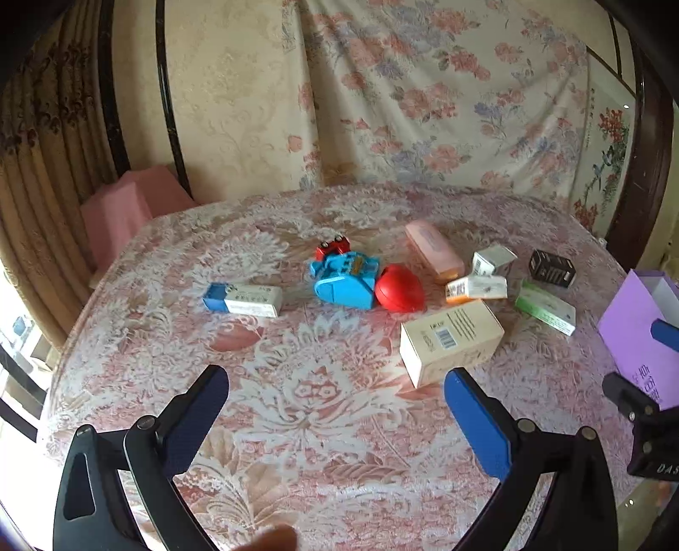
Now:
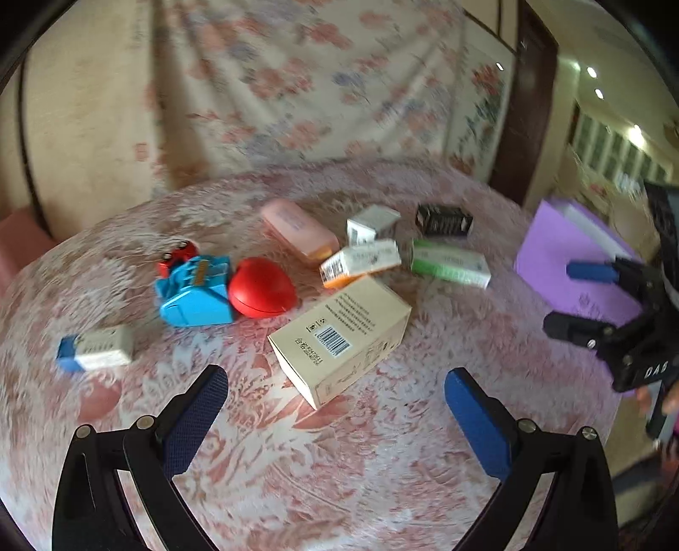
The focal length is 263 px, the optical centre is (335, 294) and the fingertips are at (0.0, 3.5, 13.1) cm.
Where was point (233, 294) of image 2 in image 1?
[379, 288]
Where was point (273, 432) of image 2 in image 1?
[379, 394]
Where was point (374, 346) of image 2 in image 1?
[471, 351]
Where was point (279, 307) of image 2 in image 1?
[411, 307]
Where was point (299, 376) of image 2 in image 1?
[417, 355]
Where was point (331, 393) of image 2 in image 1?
[431, 377]
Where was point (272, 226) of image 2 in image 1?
[414, 241]
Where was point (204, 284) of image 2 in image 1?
[358, 275]
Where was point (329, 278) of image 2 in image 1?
[452, 295]
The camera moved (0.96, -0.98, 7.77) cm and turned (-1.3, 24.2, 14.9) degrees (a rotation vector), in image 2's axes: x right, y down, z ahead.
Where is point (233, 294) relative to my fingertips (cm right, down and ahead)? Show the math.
Same point in image 1: (379, 288)
Lens distortion: too large to triangulate
Depth ≈ 21.8 cm
Right of the camera ≈ -9.0 cm
Down from the camera ≈ 0.1 cm
Offset = (right, down, depth) − fingertips = (-9.0, 0.1, 21.8) − (0.0, 3.5, 13.1) = (-9.0, -3.4, 8.7) cm
Between the fingers? no
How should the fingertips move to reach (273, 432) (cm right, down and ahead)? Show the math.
Same point in image 1: (379, 394)
Lens distortion: too large to triangulate
Depth ≈ 17.3 cm
Right of the camera ≈ -4.7 cm
Down from the camera ≈ 10.3 cm
Offset = (right, down, depth) − fingertips = (-4.7, 10.3, 17.3) − (0.0, 3.5, 13.1) = (-4.7, 6.8, 4.2) cm
Between the fingers? no
